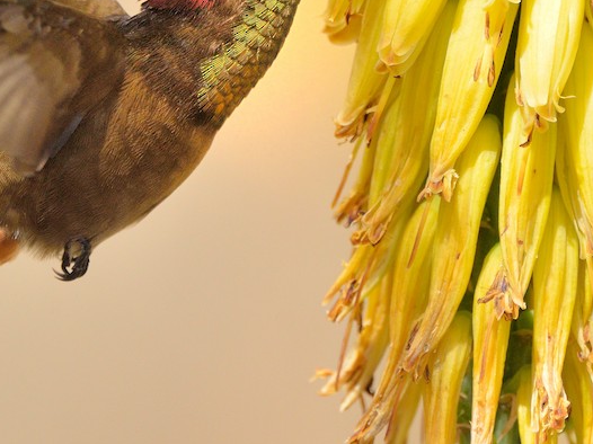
Operator: How far into the scene is the hummingbird near column 21, row 70, counting from the camera?
Robot: approximately 0.211 m
Operator: Estimate depth: the tubular yellow flower near column 456, row 241.
Robot: approximately 0.198 m
Operator: Camera-to-pixel column 213, row 98 range?
Robot: approximately 0.221 m
Operator: How far does the camera sit from pixel column 470, row 214?
Robot: approximately 0.197 m
Operator: distance from pixel column 470, row 214 to the tubular yellow flower near column 456, row 241?
Robot: approximately 0.003 m
Operator: How far into the scene is pixel column 166, row 49, counting from the camera?
Robot: approximately 0.223 m
Operator: the camera and pixel column 445, row 179 more than 0.3 m apart?
Robot: nope
Operator: how far is the hummingbird near column 21, row 70 from pixel column 213, row 98 in real life
Robot: approximately 0.024 m
